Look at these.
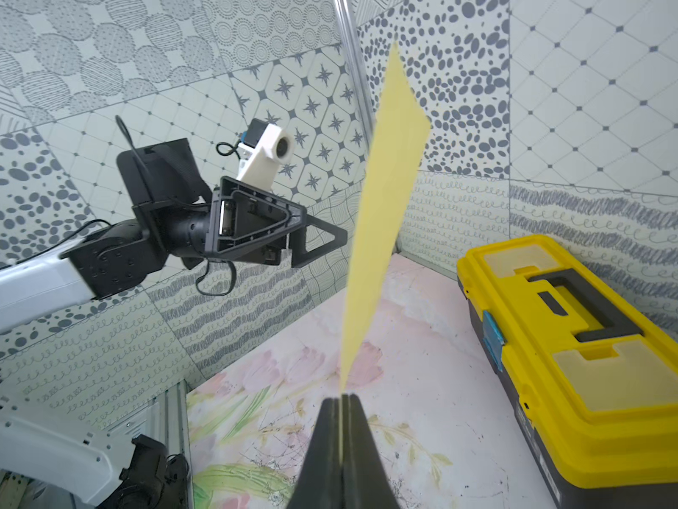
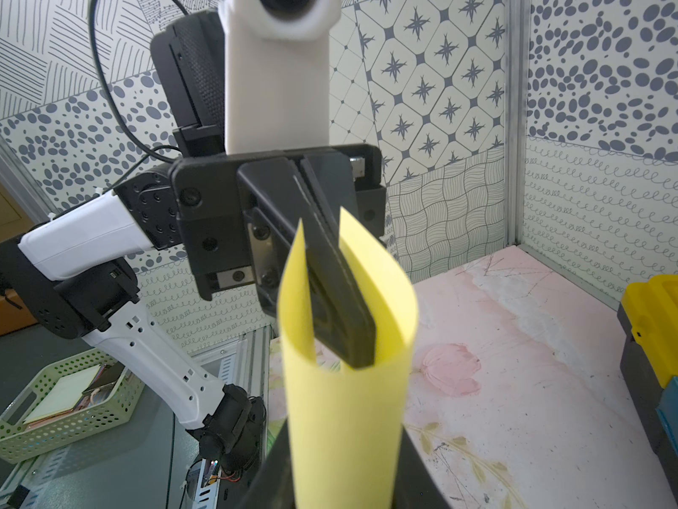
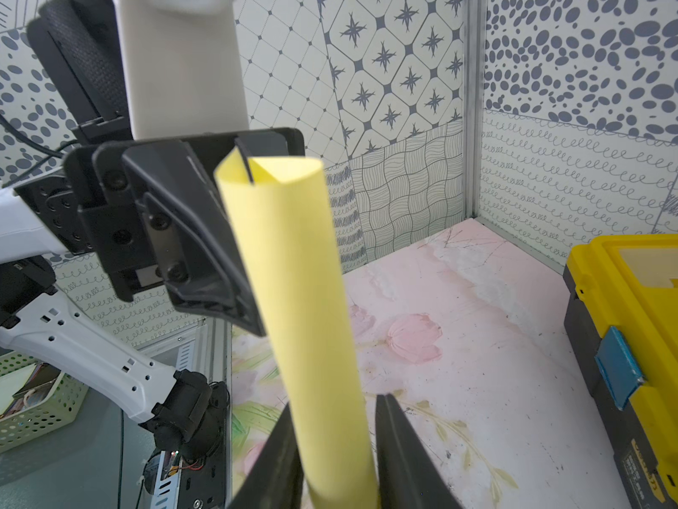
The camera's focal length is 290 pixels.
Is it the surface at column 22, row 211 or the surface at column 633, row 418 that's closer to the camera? Going with the surface at column 22, row 211.
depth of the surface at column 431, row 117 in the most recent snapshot Around 688 mm.
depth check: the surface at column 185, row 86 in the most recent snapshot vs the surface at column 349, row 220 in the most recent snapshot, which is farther The surface at column 349, row 220 in the most recent snapshot sits farther back.
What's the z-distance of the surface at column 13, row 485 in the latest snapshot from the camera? That's 521 mm.
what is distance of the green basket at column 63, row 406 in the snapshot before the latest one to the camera Around 695 mm.
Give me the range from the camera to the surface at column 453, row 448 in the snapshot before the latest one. The camera is 450 mm from the surface at column 453, row 448 in the snapshot before the latest one.
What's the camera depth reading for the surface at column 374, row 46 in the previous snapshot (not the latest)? 554 mm, roughly.
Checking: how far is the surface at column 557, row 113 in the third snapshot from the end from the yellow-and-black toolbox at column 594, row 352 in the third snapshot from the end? Roughly 334 mm in a straight line.
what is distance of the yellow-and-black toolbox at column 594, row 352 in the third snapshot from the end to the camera 329 mm, roughly.
